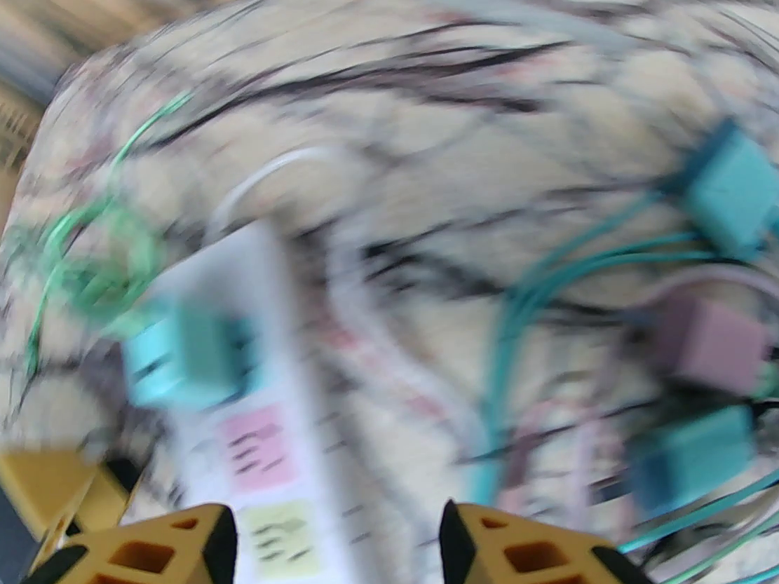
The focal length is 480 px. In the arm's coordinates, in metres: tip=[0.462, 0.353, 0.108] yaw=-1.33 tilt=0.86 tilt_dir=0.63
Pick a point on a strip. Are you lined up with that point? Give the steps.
Strip: at (269, 441)
Going straight down, the gripper lands at: (452, 442)
Offset right in the picture ≈ -0.069 m
Offset up in the picture ≈ 0.003 m
Picture right, in the arm's axes = (cos(yaw), sin(yaw)) = (cos(-1.33), sin(-1.33)) = (0.238, -0.971)
Picture up, in the arm's axes = (-sin(yaw), cos(yaw)) = (0.971, 0.238)
Move = offset right × picture right + offset up × picture up = -0.069 × (0.238, -0.971) + 0.003 × (0.971, 0.238) = (-0.014, 0.068) m
Goal = tip + move = (0.462, 0.353) + (-0.014, 0.068) = (0.448, 0.421) m
Distance to move = √((-0.014)² + 0.068²) = 0.069 m
Lined up (within 0.02 m)? 0.069 ≥ 0.02, so no
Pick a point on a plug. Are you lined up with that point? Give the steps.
Plug: at (186, 352)
Going straight down, the gripper lands at: (452, 442)
Offset right in the picture ≈ -0.084 m
Offset up in the picture ≈ 0.037 m
Picture right, in the arm's axes = (cos(yaw), sin(yaw)) = (cos(-1.33), sin(-1.33)) = (0.238, -0.971)
Picture up, in the arm's axes = (-sin(yaw), cos(yaw)) = (0.971, 0.238)
Move = offset right × picture right + offset up × picture up = -0.084 × (0.238, -0.971) + 0.037 × (0.971, 0.238) = (0.016, 0.090) m
Goal = tip + move = (0.462, 0.353) + (0.016, 0.090) = (0.478, 0.443) m
Distance to move = √(0.016² + 0.090²) = 0.091 m
Lined up (within 0.02 m)? 0.091 ≥ 0.02, so no
